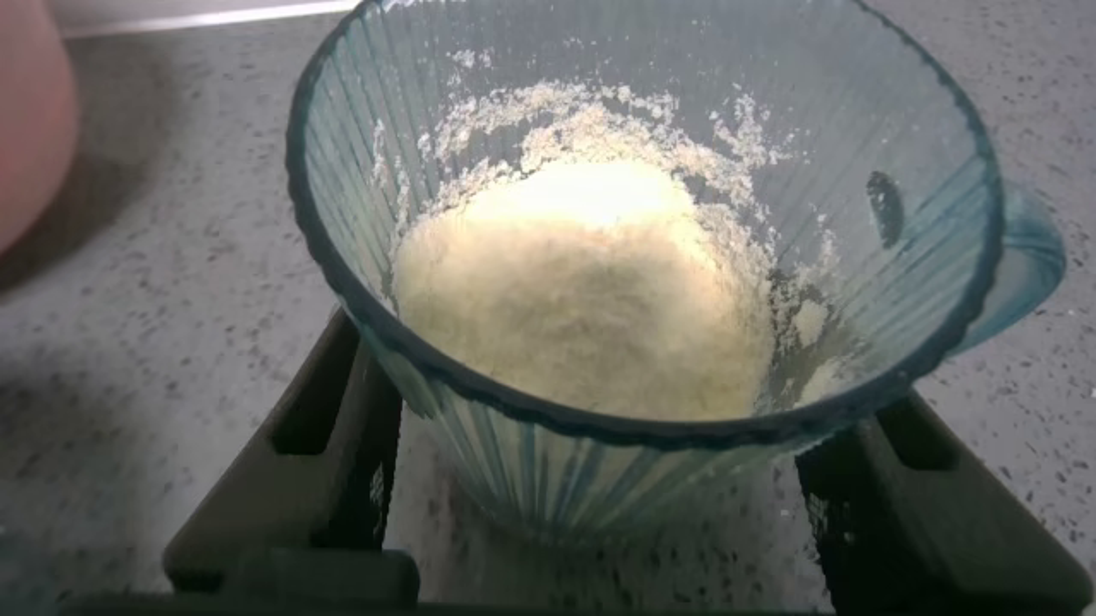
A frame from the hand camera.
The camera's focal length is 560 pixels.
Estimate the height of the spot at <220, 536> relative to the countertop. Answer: approx. 8.2 centimeters
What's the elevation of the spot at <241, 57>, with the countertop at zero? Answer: approx. 0.0 centimeters
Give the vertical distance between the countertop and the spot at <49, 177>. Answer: approx. 2.1 centimeters
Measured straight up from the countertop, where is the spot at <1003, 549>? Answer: approx. 8.3 centimeters
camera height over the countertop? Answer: approx. 15.3 centimeters
